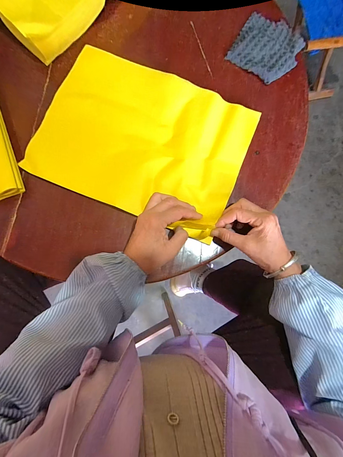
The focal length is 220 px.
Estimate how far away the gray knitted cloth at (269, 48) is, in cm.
43.1
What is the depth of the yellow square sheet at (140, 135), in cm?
38.9
